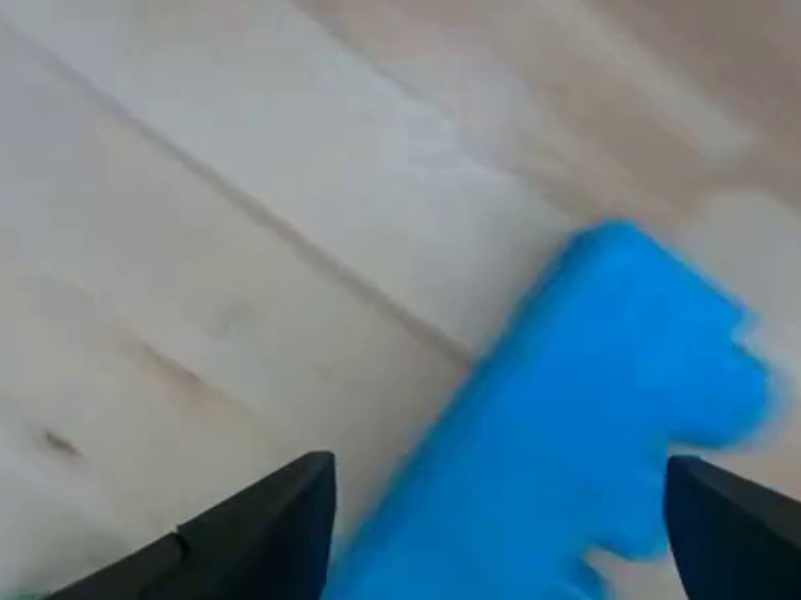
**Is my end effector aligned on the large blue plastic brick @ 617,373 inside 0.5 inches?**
Nope.

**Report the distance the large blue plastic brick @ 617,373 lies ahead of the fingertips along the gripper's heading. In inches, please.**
Around 1.5 inches.

